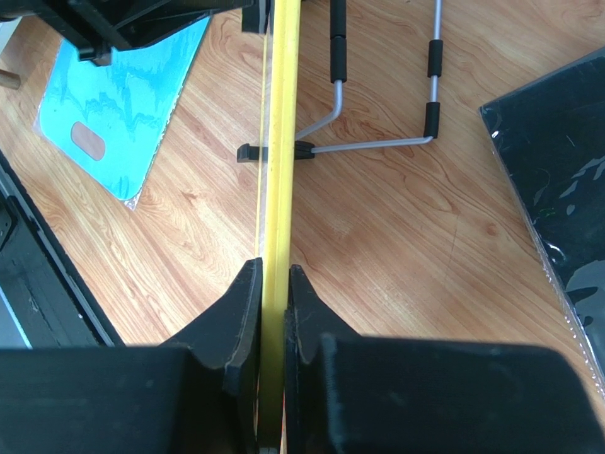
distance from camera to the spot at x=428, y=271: 328 mm
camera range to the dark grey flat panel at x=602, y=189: 270 mm
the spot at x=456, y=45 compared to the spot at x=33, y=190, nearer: the spot at x=456, y=45
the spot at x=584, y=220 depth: 275 mm
